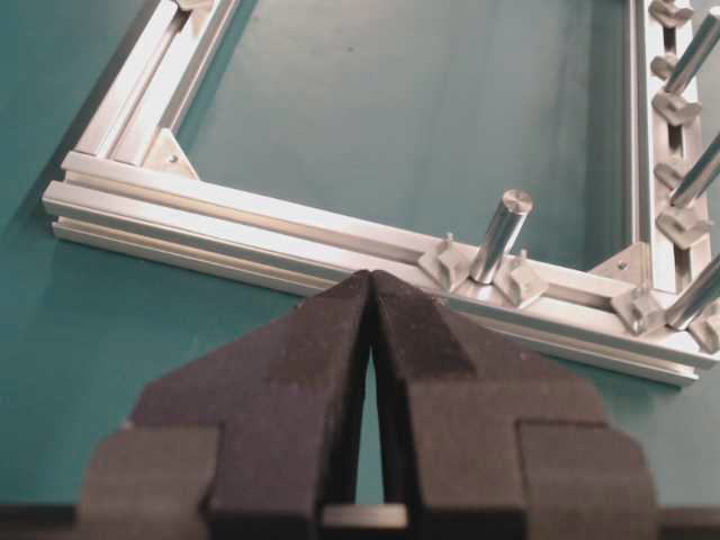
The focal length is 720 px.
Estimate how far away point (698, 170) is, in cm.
33.5
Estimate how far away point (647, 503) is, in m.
0.067
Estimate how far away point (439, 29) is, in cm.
45.6
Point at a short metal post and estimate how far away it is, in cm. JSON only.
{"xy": [515, 203], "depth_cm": 27.6}
